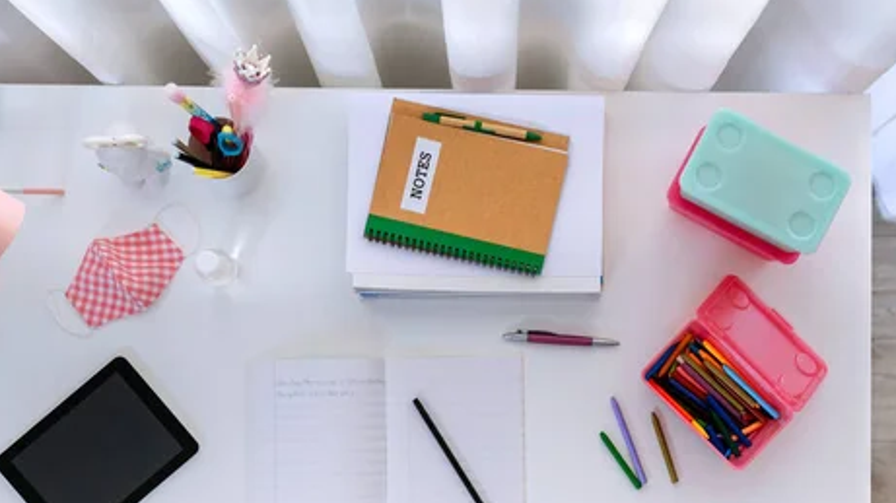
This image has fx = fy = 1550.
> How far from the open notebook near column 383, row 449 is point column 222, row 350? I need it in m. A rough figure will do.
about 0.2 meters
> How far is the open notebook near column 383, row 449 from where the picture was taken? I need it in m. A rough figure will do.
about 1.8 meters
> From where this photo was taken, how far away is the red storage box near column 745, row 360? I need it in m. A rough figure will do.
about 1.7 meters
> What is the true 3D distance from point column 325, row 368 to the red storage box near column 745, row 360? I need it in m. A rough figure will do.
about 0.5 meters
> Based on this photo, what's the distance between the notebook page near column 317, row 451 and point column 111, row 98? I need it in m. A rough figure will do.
about 0.5 meters
